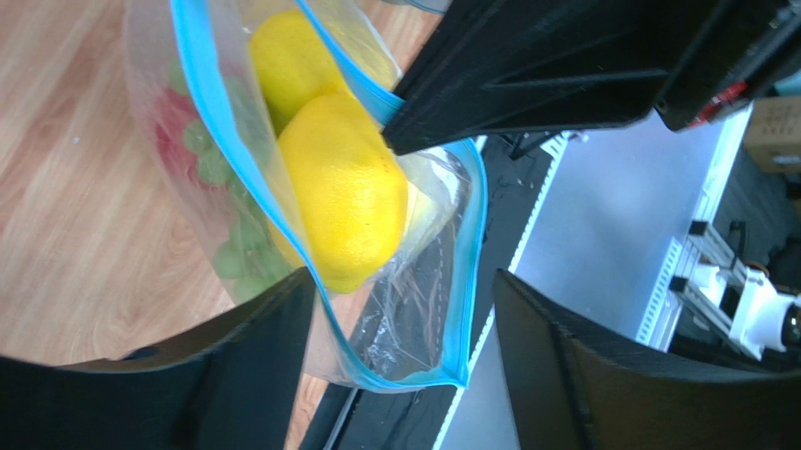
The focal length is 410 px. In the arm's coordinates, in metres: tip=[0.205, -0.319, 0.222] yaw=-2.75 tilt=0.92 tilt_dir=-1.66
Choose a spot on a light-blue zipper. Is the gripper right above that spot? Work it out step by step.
Light-blue zipper: pixel (382, 104)
Spot straight below the gripper: (368, 267)
Error right in the image ~ -0.015 m, after correcting for the viewing angle (in raw pixels, the point is right of the landing spot)
Error up in the image ~ 0.059 m
Image right, in the arm's axes = (cos(yaw), sin(yaw)) = (cos(-2.75), sin(-2.75)) = (-0.924, -0.382)
Image up, in the arm's axes = (-sin(yaw), cos(yaw)) = (0.382, -0.924)
Move = error right * image right + error up * image up = -0.015 * (-0.924, -0.382) + 0.059 * (0.382, -0.924) = (0.036, -0.049) m
Goal = tip + move = (0.205, -0.319) + (0.036, -0.049) = (0.241, -0.368) m
Length of the move = sqrt(0.036**2 + (-0.049)**2) = 0.061 m
Lined up (within 0.02 m)? 0.061 >= 0.02, so no
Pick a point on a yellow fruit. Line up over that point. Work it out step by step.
Yellow fruit: pixel (343, 169)
Spot straight below the gripper: (368, 267)
Error right in the image ~ -0.013 m
Error up in the image ~ 0.041 m
Image right, in the arm's axes = (cos(yaw), sin(yaw)) = (cos(-2.75), sin(-2.75)) = (-0.924, -0.382)
Image up, in the arm's axes = (-sin(yaw), cos(yaw)) = (0.382, -0.924)
Move = error right * image right + error up * image up = -0.013 * (-0.924, -0.382) + 0.041 * (0.382, -0.924) = (0.028, -0.033) m
Goal = tip + move = (0.205, -0.319) + (0.028, -0.033) = (0.233, -0.352) m
Length of the move = sqrt(0.028**2 + (-0.033)**2) = 0.043 m
Lined up before the move (within 0.02 m)? 0.043 >= 0.02, so no
